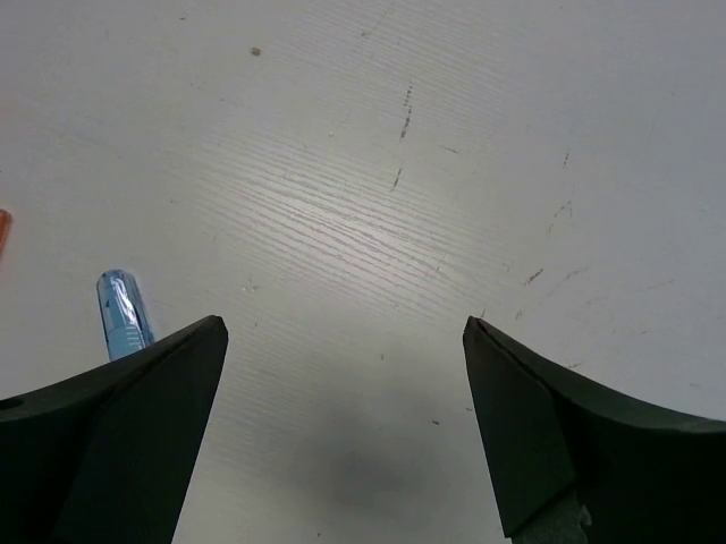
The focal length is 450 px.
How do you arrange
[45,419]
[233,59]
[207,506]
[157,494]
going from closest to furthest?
[45,419] < [157,494] < [207,506] < [233,59]

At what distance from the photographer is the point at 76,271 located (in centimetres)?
28.5

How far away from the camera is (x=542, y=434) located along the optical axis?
0.288ft

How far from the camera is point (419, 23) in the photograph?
29.4 cm

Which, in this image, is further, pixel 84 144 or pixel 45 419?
pixel 84 144

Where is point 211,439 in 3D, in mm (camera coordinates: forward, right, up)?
(275, -95, -100)

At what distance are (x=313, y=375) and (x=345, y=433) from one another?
0.041 metres

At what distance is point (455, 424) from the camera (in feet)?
0.898

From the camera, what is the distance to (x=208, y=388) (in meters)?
0.133

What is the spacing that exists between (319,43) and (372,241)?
138 millimetres

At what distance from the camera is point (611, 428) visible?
0.210ft

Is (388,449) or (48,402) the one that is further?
(388,449)

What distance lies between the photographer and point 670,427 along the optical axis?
0.195 ft

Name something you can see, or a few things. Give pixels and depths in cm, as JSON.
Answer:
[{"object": "blue pen", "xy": [120, 312], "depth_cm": 27.2}]

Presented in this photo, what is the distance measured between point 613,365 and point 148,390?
0.272 metres

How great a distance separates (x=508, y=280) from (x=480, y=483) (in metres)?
0.126

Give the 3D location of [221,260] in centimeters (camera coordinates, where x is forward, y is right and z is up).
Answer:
(28.4, -9.1, 1.2)

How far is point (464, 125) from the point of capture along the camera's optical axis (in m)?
0.288
